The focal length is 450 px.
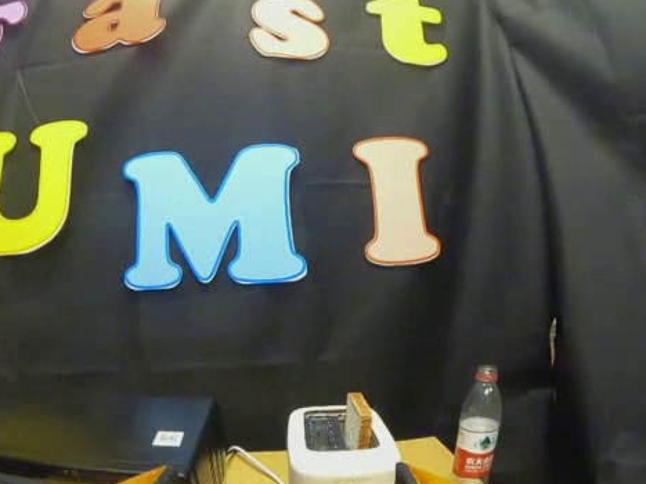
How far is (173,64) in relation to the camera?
0.911 metres

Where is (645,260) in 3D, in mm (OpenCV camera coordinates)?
(561, 14, 646)

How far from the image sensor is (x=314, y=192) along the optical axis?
3.024ft

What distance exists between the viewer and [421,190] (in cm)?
96.3

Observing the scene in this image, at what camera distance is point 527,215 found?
0.896 metres

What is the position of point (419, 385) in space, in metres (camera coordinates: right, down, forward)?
(0.215, 0.349, 0.922)

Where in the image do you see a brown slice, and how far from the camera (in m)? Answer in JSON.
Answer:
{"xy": [357, 419], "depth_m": 0.504}

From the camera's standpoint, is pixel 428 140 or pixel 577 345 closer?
pixel 577 345

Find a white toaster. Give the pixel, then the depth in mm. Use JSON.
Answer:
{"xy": [342, 483], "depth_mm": 384}

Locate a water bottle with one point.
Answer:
[477, 427]

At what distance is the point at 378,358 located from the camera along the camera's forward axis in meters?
0.902

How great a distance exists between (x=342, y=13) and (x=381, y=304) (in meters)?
0.819

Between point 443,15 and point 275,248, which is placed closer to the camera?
point 275,248

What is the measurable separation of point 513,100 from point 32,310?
1175 millimetres

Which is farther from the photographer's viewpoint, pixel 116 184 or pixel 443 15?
pixel 443 15

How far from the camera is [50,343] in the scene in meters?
0.774

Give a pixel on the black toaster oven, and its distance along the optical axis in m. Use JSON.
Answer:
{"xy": [76, 469], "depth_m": 0.317}

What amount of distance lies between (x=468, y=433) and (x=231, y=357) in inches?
19.00

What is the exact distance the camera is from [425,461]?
716 millimetres

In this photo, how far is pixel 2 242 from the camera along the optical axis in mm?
781

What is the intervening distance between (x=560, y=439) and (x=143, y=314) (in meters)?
0.892
